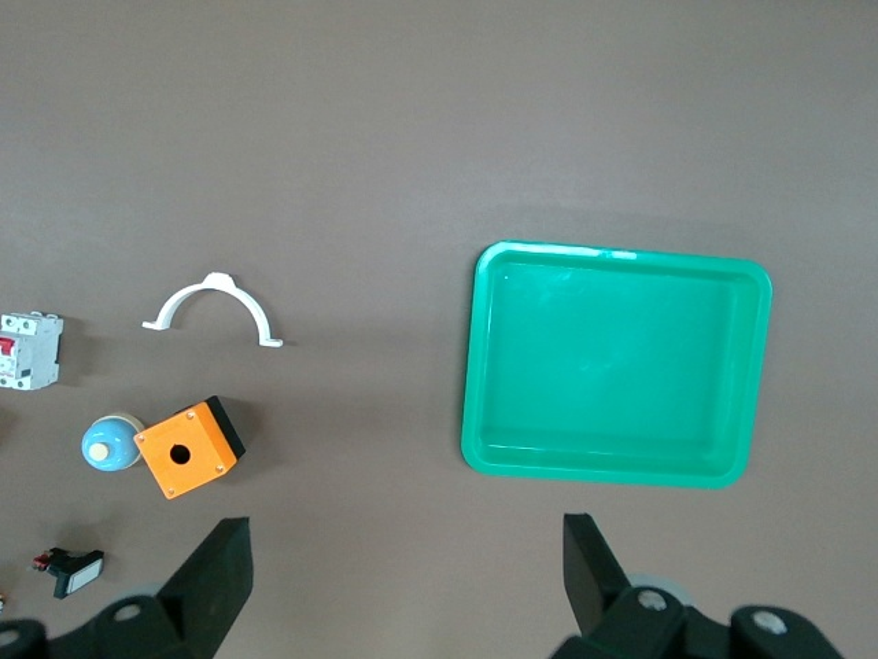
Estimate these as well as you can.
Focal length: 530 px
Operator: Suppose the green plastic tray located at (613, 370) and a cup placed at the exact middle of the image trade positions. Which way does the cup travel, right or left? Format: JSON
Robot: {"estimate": "right"}
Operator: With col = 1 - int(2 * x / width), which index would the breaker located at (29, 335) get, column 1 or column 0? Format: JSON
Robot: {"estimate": "column 1"}
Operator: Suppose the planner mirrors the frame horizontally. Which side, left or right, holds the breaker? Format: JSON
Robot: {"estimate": "right"}
